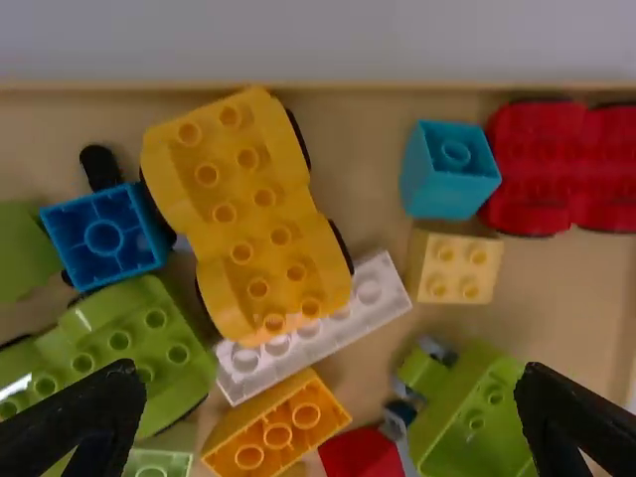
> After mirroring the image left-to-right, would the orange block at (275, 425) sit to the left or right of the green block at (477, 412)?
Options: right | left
right
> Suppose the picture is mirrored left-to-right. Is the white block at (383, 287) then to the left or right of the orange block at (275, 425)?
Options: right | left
left
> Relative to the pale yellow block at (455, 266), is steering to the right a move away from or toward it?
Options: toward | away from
toward
